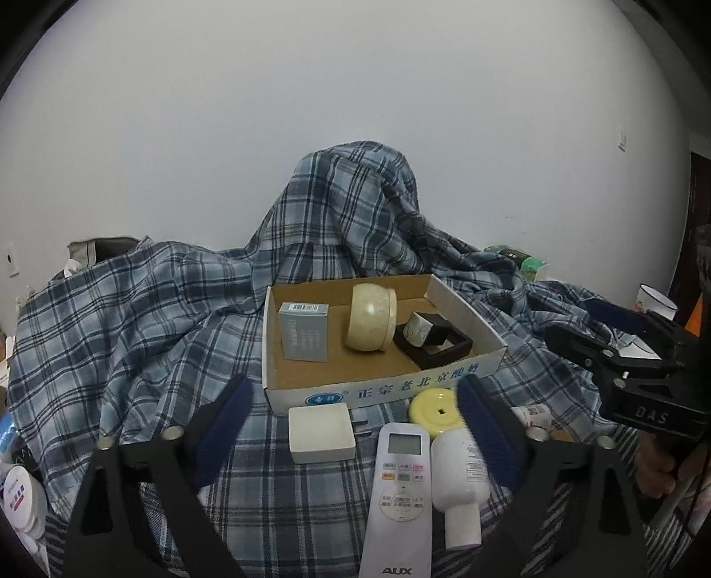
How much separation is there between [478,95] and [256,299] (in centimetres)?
60.1

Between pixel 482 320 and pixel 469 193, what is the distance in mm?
369

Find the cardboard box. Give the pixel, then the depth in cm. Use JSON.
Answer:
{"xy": [382, 391], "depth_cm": 23.0}

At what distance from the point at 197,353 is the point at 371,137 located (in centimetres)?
44.6

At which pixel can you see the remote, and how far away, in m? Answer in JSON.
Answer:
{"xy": [402, 494], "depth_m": 0.145}

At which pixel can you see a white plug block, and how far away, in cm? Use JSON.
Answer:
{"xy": [321, 428], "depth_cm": 19.2}

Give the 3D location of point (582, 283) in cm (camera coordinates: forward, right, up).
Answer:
(81.6, 91.4, 6.9)

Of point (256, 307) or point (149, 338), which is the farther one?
point (256, 307)

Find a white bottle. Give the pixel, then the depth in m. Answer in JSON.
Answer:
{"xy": [460, 476], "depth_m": 0.138}

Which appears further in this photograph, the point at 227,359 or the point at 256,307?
the point at 256,307

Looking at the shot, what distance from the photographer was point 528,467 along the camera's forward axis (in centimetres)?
5.5

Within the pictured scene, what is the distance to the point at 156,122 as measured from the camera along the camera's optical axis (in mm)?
311

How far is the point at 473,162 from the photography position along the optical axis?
1.648 feet

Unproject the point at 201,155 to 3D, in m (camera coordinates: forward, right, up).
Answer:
(0.374, -0.270, 0.254)

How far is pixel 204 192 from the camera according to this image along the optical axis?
0.408 m

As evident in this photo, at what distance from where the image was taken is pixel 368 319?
0.272 meters

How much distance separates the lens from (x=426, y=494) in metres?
0.144

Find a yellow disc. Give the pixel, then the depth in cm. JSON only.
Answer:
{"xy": [434, 405], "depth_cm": 22.8}

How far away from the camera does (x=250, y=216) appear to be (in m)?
0.453

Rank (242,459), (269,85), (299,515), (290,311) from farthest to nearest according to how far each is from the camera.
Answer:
(269,85) → (290,311) → (242,459) → (299,515)

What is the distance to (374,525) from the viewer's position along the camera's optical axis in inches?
4.91

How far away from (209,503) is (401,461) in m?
0.147
